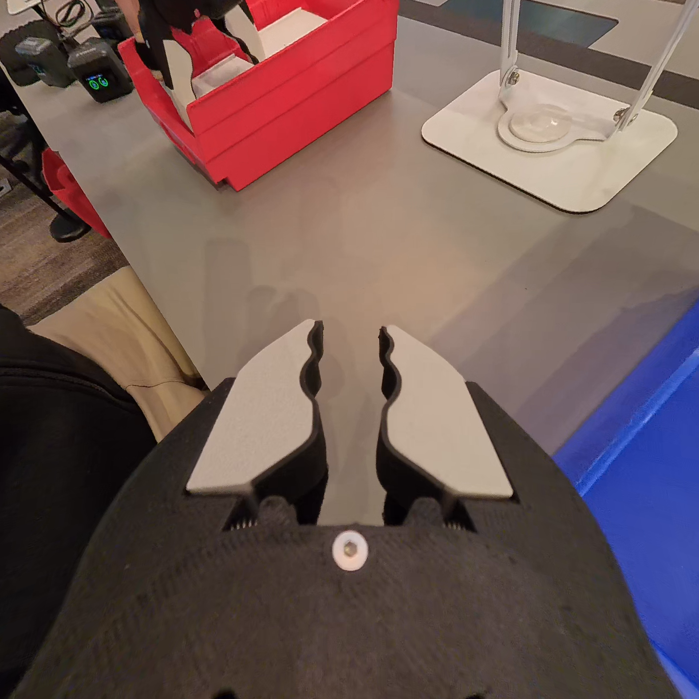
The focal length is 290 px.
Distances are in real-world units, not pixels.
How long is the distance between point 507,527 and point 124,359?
14.60 inches

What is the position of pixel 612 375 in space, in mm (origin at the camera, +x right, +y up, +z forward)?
(202, -20, 225)

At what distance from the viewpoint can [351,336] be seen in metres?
0.273

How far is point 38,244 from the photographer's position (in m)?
1.537

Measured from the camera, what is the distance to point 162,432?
10.50 inches

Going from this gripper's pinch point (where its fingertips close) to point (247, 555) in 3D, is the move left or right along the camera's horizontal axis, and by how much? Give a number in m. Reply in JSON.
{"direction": "left", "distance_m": 0.017}

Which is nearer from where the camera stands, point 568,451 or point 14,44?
point 568,451

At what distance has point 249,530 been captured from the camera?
0.052m

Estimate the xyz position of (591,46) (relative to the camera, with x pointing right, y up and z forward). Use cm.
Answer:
(31.4, 39.3, 38.0)

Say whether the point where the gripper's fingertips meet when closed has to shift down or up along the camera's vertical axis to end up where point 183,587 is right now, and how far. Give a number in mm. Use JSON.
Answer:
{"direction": "down", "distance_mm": 47}

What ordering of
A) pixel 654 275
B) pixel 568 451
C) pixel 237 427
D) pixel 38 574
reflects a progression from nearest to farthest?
1. pixel 237 427
2. pixel 38 574
3. pixel 568 451
4. pixel 654 275

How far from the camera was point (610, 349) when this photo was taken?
23.2 cm

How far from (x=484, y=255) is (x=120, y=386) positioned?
1.212ft

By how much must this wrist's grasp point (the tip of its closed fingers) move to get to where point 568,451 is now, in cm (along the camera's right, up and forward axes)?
(15.3, -8.2, 6.2)

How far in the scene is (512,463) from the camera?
0.223ft

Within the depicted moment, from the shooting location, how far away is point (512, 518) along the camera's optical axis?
58mm

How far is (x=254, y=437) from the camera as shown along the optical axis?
0.073 m

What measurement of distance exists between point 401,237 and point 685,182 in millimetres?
271

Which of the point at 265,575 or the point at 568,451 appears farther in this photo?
the point at 568,451

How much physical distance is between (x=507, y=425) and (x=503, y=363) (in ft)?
0.607

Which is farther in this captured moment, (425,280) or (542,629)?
(425,280)

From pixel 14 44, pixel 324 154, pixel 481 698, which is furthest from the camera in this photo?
pixel 14 44

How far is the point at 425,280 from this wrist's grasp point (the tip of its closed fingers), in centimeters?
16.9

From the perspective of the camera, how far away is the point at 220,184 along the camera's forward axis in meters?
0.389

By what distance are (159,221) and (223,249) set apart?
0.117 metres

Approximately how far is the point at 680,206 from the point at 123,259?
1.784 metres

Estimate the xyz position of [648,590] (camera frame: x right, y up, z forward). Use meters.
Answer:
(0.178, -0.144, 0.175)
